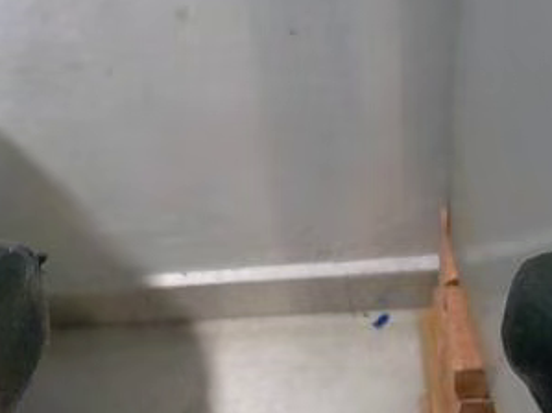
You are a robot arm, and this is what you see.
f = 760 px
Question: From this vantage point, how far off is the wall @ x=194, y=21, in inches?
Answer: 26.0

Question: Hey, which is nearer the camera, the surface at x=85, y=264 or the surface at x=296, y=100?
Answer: surface at x=296, y=100

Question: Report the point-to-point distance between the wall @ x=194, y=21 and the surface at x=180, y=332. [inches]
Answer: 17.8

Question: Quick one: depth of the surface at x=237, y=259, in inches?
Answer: 35.1

